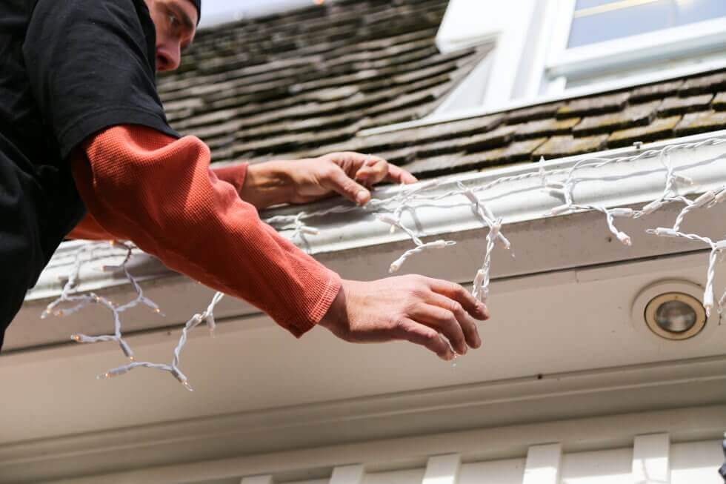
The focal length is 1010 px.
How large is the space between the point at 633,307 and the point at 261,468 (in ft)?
3.49

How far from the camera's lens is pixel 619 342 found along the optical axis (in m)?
2.34

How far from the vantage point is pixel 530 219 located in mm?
2133

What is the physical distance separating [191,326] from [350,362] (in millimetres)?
397

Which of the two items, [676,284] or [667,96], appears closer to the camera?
[676,284]

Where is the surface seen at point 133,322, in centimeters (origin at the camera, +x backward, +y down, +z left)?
(-248, 20, 56)

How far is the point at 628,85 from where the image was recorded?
9.61ft

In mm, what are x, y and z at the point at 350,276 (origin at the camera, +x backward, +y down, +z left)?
(-2320, 78, 28)

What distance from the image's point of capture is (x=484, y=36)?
4.08m

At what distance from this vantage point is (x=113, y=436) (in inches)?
111

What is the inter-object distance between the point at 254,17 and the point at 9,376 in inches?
161

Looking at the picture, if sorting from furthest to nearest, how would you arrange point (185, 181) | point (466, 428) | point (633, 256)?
1. point (466, 428)
2. point (633, 256)
3. point (185, 181)

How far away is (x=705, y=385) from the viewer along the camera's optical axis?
2.35 metres

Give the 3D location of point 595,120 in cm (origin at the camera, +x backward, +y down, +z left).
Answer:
(-276, -33, -63)

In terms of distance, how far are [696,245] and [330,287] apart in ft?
2.61

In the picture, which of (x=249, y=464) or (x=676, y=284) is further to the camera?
(x=249, y=464)

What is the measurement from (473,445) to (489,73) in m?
1.69

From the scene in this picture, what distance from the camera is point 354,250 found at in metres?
2.28

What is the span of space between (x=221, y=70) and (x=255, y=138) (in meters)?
1.44

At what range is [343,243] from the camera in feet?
7.56

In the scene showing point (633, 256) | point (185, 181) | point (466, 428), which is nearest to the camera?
point (185, 181)

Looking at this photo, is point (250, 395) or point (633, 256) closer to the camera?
point (633, 256)

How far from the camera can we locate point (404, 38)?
4.48m
